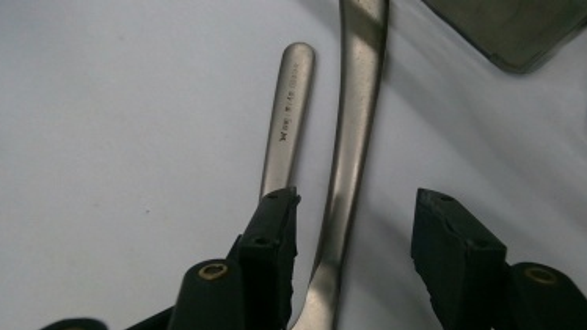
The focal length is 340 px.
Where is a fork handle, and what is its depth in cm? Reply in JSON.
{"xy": [289, 110], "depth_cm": 12.7}
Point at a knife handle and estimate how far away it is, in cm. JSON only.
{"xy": [350, 150], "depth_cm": 12.3}
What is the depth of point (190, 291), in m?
0.062
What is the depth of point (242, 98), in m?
0.131
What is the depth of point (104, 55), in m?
0.141
